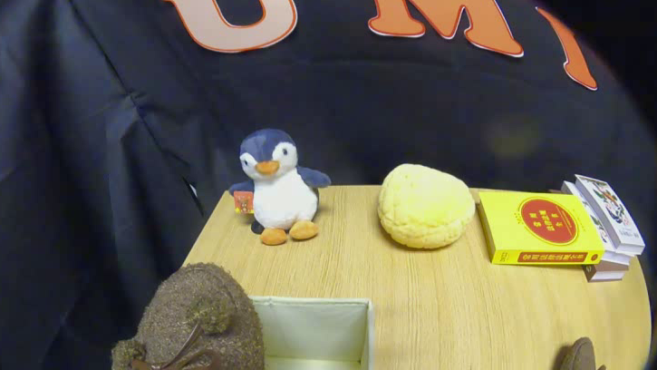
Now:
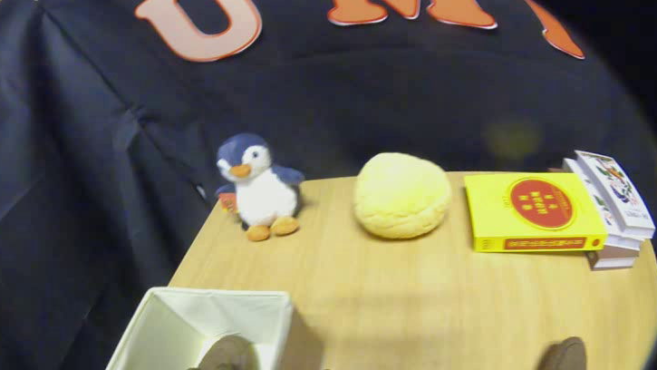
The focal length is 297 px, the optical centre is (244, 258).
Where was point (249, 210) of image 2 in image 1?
[266, 212]
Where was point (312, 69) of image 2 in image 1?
[338, 73]
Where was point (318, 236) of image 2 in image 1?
[339, 242]
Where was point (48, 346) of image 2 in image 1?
[21, 353]
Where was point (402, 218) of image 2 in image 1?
[433, 228]
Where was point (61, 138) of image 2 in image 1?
[52, 119]
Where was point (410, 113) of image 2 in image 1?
[428, 128]
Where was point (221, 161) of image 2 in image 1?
[246, 156]
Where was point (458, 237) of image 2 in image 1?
[476, 249]
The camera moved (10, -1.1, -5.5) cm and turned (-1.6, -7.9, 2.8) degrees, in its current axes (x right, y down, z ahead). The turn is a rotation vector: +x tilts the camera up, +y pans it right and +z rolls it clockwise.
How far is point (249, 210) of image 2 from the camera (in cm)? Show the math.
Match in image 1: (266, 212)
Lens distortion: too large to triangulate
Depth by eye ≈ 57.8 cm
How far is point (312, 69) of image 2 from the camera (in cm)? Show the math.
Match in image 1: (338, 73)
Lens distortion: too large to triangulate
Depth by eye ≈ 51.4 cm
